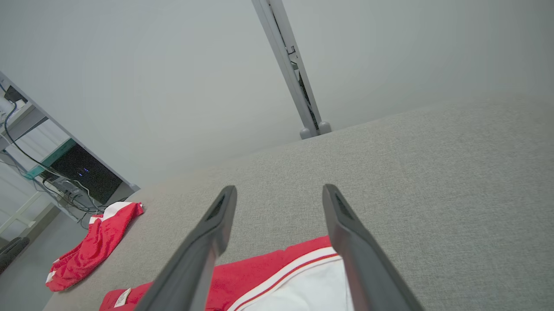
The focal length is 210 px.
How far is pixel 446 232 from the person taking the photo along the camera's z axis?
0.23 metres

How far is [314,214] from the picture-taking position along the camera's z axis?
1.012ft

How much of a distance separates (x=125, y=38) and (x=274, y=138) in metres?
0.56

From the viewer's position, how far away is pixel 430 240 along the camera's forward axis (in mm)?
227

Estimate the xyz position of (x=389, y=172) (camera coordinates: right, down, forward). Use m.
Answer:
(0.167, 0.000, 0.311)

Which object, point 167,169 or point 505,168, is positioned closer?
point 505,168

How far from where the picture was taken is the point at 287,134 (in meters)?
0.80

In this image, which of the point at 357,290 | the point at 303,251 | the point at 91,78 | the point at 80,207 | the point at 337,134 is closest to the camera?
the point at 357,290

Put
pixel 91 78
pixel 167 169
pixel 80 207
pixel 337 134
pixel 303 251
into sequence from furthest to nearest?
1. pixel 80 207
2. pixel 167 169
3. pixel 91 78
4. pixel 337 134
5. pixel 303 251

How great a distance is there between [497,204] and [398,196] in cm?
10.0

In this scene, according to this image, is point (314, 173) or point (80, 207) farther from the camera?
point (80, 207)

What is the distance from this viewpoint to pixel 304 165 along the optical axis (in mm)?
405

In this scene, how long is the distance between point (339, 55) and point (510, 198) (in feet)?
1.73

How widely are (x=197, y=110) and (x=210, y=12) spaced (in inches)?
12.35

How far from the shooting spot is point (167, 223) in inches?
17.78

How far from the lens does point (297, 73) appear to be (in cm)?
65.4

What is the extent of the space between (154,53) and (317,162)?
2.055 ft

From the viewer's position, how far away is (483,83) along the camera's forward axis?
0.58m

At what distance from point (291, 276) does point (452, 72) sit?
713 mm

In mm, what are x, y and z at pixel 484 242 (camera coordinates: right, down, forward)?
(211, 72, 206)

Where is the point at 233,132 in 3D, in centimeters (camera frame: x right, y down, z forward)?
(-16.6, -15.3, 82.0)

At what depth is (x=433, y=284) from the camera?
0.659 feet
